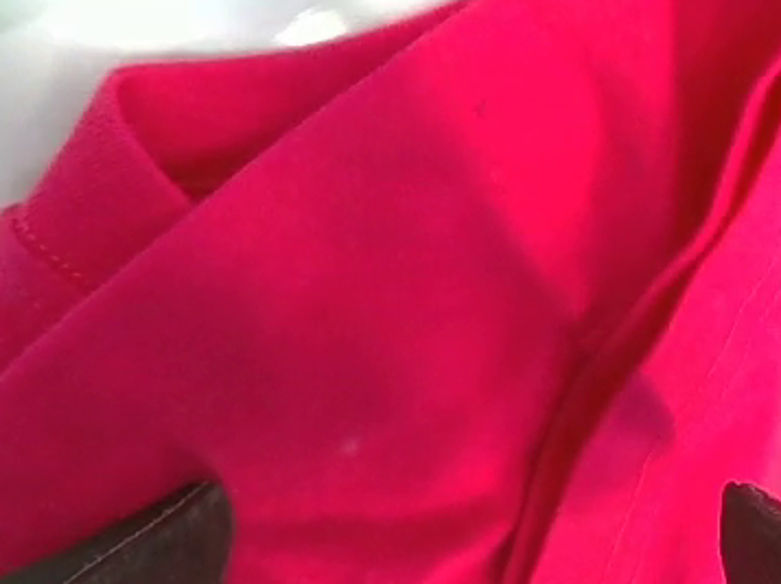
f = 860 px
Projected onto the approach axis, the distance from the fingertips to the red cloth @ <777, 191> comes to 0.050 m.
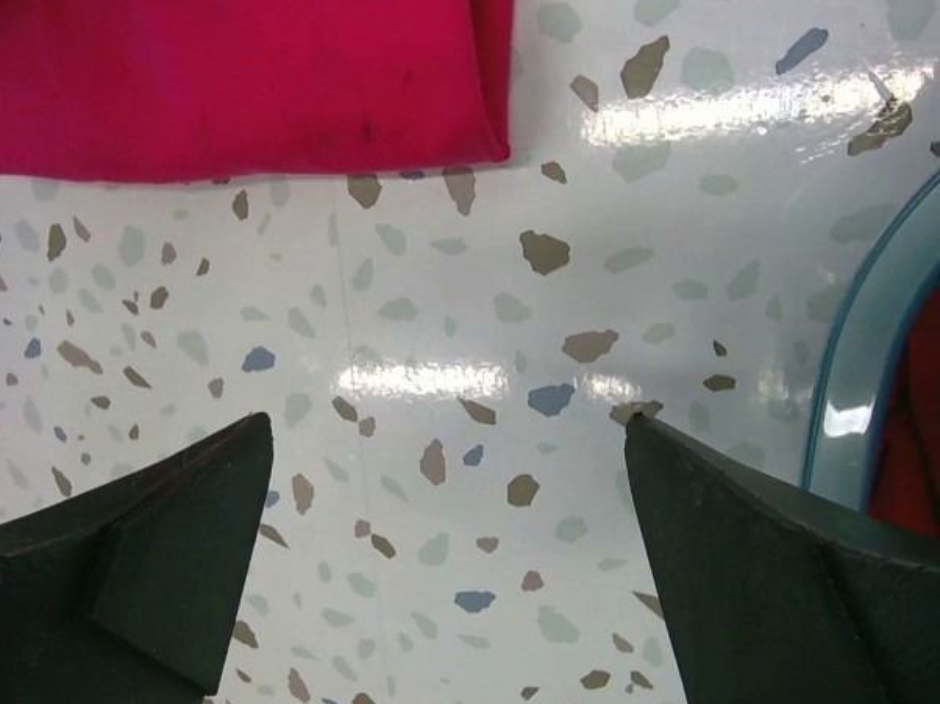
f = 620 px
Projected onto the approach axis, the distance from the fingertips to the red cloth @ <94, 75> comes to 0.171 m.
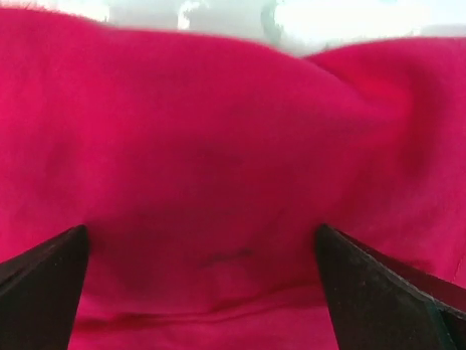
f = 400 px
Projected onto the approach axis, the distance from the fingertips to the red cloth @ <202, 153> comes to 0.014 m.
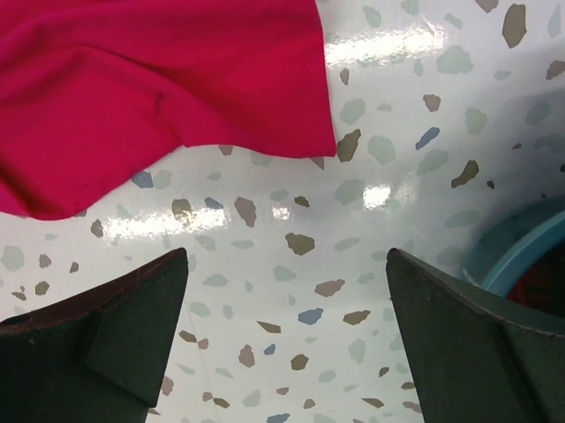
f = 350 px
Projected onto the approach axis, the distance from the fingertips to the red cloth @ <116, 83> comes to 0.100 m.
